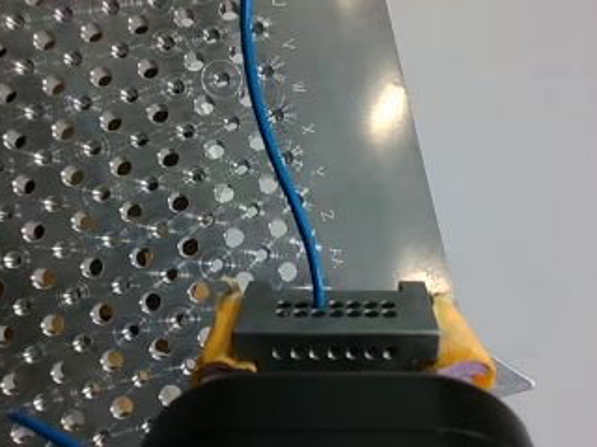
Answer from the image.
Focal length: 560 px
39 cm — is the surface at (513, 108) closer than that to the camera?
Yep
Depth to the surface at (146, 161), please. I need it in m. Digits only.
0.248
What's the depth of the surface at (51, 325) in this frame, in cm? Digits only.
23.8
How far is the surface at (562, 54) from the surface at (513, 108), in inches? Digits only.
1.5
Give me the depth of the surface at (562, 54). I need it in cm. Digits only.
27.9
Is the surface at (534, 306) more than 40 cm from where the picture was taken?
Nope
